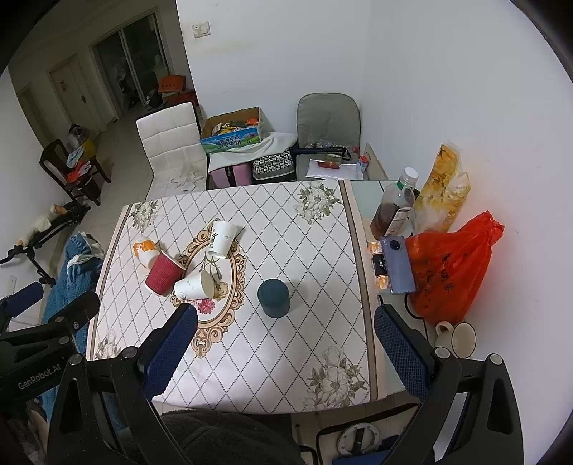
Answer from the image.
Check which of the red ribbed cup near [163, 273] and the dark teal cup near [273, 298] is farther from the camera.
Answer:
The more distant is the red ribbed cup.
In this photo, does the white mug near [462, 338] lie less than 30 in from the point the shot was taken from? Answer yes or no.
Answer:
yes
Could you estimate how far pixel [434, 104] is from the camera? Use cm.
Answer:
Roughly 46.5 cm from the viewpoint.
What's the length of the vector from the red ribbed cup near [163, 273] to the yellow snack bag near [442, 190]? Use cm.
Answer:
76.0 cm or so.
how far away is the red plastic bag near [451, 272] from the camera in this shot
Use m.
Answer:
0.379 m.
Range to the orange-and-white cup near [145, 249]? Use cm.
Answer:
Estimated at 54.2 cm.
